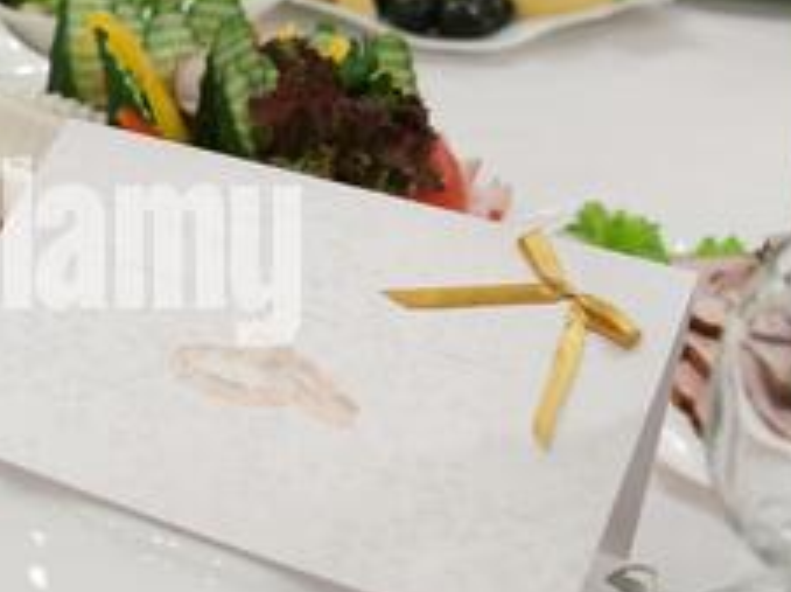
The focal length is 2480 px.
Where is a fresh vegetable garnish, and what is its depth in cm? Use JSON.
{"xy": [257, 92], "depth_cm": 76.1}
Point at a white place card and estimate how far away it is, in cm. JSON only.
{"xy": [302, 380], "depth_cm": 63.4}
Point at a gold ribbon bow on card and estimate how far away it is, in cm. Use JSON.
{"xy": [544, 296], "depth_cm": 63.7}
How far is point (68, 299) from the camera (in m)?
0.655
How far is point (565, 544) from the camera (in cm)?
60.7
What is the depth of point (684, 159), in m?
1.021
